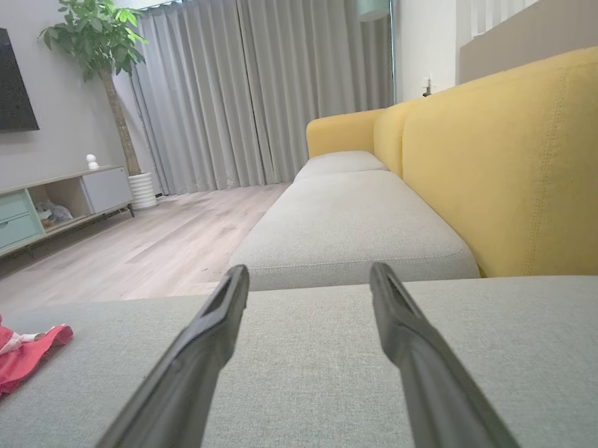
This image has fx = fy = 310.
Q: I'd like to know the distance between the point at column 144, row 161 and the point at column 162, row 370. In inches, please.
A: 164.7 in.
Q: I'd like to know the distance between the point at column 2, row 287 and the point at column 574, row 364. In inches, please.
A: 95.9 in.
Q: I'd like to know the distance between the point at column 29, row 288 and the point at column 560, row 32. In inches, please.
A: 98.2 in.
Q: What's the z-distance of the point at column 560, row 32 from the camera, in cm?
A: 83.0 cm.
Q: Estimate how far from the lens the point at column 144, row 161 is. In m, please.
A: 3.754 m.
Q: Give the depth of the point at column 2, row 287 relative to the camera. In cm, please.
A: 169.9 cm.
